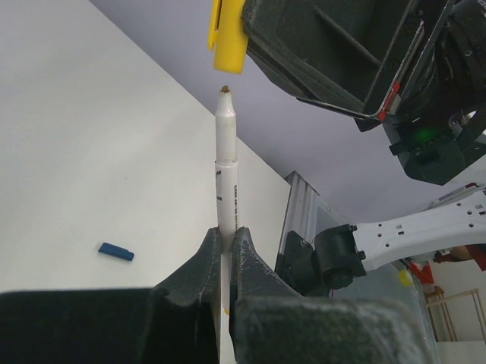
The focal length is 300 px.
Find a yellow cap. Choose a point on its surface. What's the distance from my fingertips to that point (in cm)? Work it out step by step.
Where the fingertips would meet: pixel (230, 234), depth ≈ 14.8 cm
Yellow cap: pixel (228, 39), depth ≈ 10.2 cm
Forward = object depth - fingertip depth = 10.2 - 14.8 = -4.6 cm
Right of the fingertips ≈ 0.2 cm
Down from the fingertips ≈ -7.5 cm
Straight-line distance = √(forward² + right² + down²) = √((-4.6)² + 0.2² + (-7.5)²) = 8.8 cm
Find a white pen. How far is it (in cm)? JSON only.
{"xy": [226, 171], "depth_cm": 12.2}
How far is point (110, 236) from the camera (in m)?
0.37
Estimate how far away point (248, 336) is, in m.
0.04
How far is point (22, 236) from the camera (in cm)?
30.7
